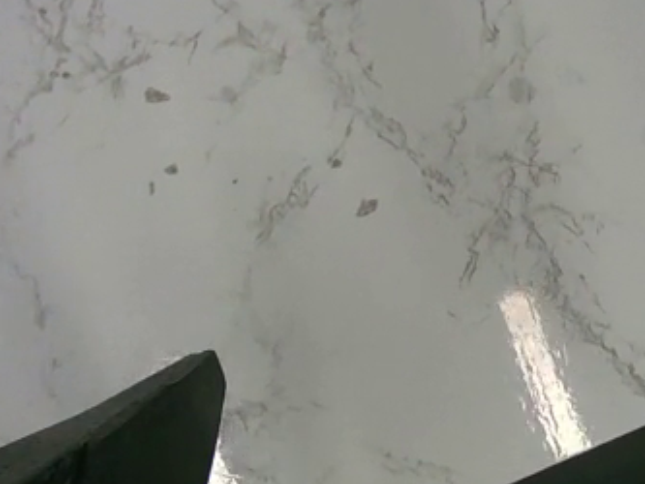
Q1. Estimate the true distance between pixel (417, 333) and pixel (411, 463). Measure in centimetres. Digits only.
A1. 5.7

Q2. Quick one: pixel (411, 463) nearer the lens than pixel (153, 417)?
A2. No.

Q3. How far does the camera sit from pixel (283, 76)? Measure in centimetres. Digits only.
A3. 35.3

